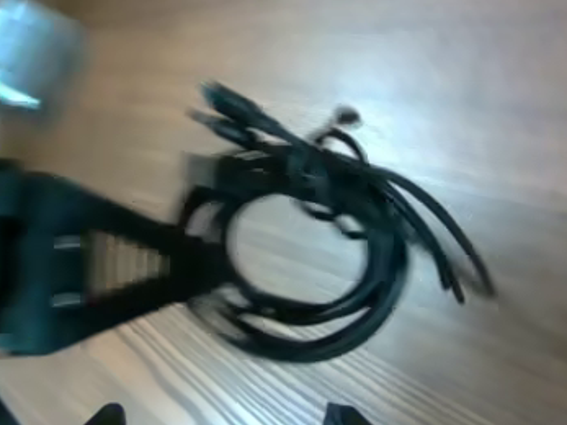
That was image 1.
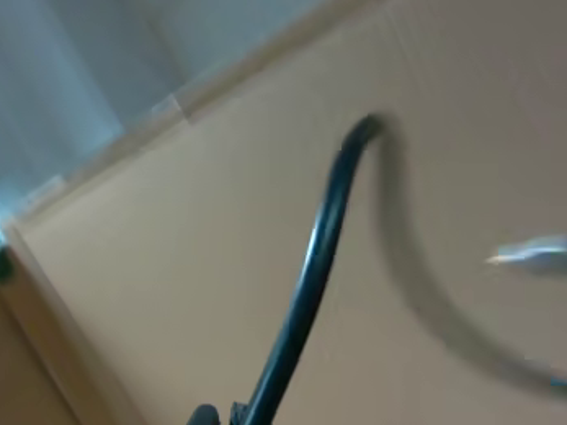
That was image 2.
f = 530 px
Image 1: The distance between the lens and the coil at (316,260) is 40.7cm.
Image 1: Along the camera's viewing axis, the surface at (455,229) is 34.7cm out.
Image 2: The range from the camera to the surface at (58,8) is 286.6cm.
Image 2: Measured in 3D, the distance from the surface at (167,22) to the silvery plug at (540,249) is 277.8cm.
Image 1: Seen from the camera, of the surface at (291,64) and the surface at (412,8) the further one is the surface at (291,64).
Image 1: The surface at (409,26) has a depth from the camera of 40.1cm.
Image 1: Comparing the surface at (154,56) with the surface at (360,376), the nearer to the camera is the surface at (360,376).
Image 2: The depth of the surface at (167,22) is 292.1cm.
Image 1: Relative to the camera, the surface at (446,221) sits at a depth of 35.2cm.
